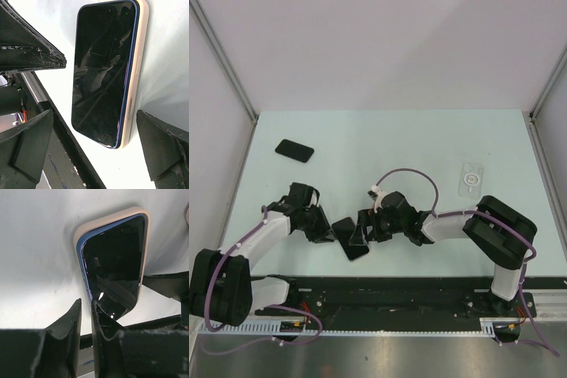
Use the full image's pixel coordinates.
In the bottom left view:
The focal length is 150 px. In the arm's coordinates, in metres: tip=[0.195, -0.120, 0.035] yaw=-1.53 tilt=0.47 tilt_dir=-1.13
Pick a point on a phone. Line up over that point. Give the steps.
Phone: at (116, 264)
Spot straight below the gripper: (74, 285)
Offset right in the picture ≈ 0.038 m
Offset up in the picture ≈ 0.027 m
Picture right, in the arm's axes = (cos(yaw), sin(yaw)) = (cos(-1.53), sin(-1.53)) = (0.041, -0.999)
Picture up, in the arm's axes = (-sin(yaw), cos(yaw)) = (0.999, 0.041)
Move = offset right × picture right + offset up × picture up = 0.038 × (0.041, -0.999) + 0.027 × (0.999, 0.041) = (0.029, -0.037) m
Target = tip + move = (0.195, -0.120) + (0.029, -0.037) = (0.224, -0.157) m
Length of the move = √(0.029² + (-0.037)²) = 0.047 m
Already lined up (within 0.02 m)? 0.047 ≥ 0.02, so no
